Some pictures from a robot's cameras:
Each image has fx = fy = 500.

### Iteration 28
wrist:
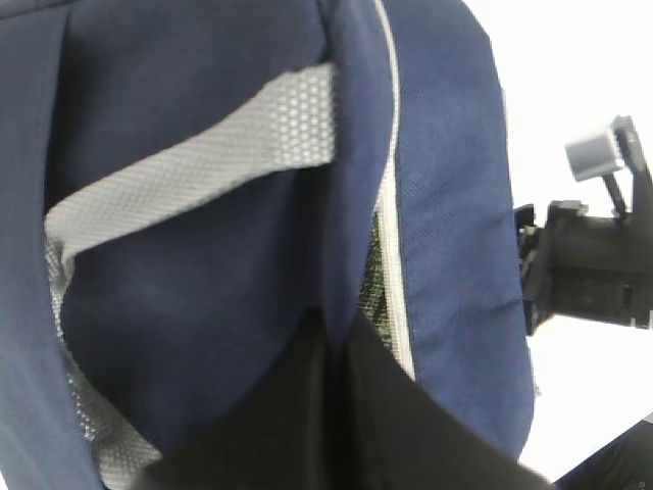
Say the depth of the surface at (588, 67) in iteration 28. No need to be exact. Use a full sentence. Along the camera's viewing axis, the surface at (588, 67) in iteration 28 is 0.52 m out.

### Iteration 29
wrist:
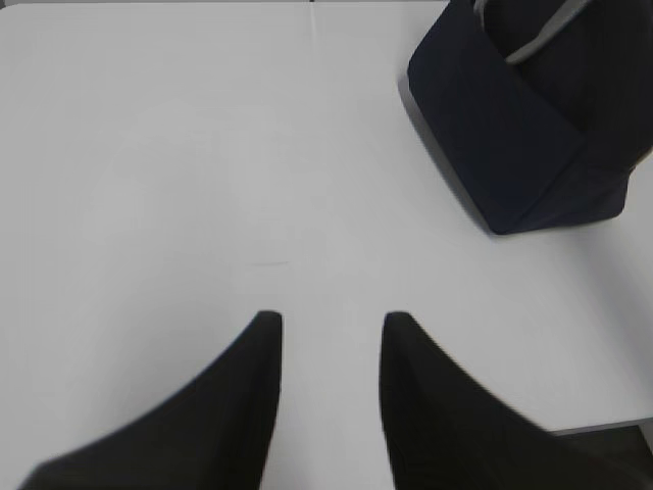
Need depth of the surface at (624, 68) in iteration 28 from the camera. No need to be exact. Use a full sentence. The depth of the surface at (624, 68) in iteration 28 is 0.55 m.

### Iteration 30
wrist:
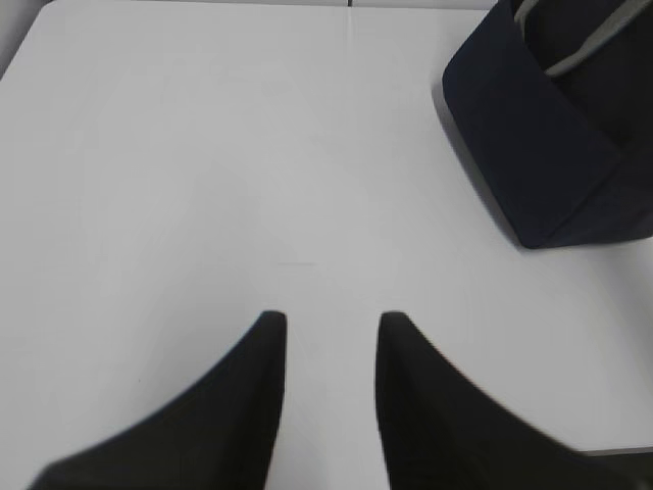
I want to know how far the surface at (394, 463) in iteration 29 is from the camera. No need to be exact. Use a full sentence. Measured from the camera, the surface at (394, 463) in iteration 29 is 0.10 m away.
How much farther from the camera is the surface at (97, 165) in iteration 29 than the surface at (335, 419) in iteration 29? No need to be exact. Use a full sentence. From the viewpoint, the surface at (97, 165) in iteration 29 is farther than the surface at (335, 419) in iteration 29 by approximately 0.14 m.
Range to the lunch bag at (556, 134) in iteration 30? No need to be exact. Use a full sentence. The lunch bag at (556, 134) in iteration 30 sits 0.40 m from the camera.
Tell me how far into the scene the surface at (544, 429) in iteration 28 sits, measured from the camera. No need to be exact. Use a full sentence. The estimated depth of the surface at (544, 429) in iteration 28 from the camera is 0.53 m.
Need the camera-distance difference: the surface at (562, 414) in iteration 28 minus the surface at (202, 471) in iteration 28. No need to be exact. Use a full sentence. From the viewpoint, the surface at (562, 414) in iteration 28 is farther than the surface at (202, 471) in iteration 28 by approximately 0.49 m.
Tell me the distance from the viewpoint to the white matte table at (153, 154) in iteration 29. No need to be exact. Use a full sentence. The white matte table at (153, 154) in iteration 29 appears at a camera distance of 0.50 m.
